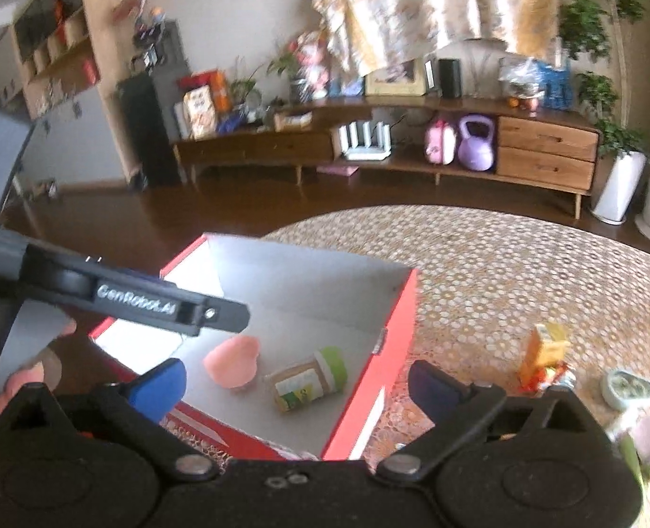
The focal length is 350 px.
Relative to the camera, is the spot at (514, 188) farther off than the orange carton @ (546, 350)? Return a boolean.
Answer: True
Who's farther from the camera here, the spot at (317, 55) or the green lid @ (334, 368)? Reply in plain English.
Answer: The farther one is the spot at (317, 55).
I'm checking: the spot at (236, 97) further than 1.2 metres from the camera? Return a boolean.
Answer: True
I need to know which of the spot at (400, 504) and the spot at (97, 37) is farther from the camera. Reply in plain English.
Answer: It's the spot at (97, 37).
Depth reading at the spot at (410, 84)? No need to be exact. Reply in plain English.
Answer: Somewhere near 1.7 metres.
how about the spot at (518, 77), is it farther than 0.9 metres from the camera
Return a boolean.
Answer: True
How far would I have to move to get from the green lid @ (334, 368) to the orange carton @ (546, 350) in a straight line? No need to be exact. Reply in plain English.
Answer: ~0.2 metres
